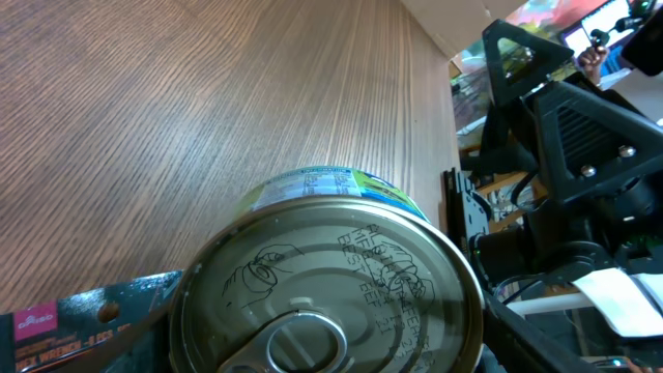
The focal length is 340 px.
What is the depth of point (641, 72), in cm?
23.3
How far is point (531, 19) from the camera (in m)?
1.957
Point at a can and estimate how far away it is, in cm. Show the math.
Location: (329, 254)
Endpoints: (187, 270), (469, 269)
Apparent size = √((469 - 187)² + (270 - 269)²) = 282 px
True size ≈ 6.2 cm
Depth = focal length · true size / apparent size = 340 · 6.2 / 282 = 7.5 cm
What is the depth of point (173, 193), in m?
0.219
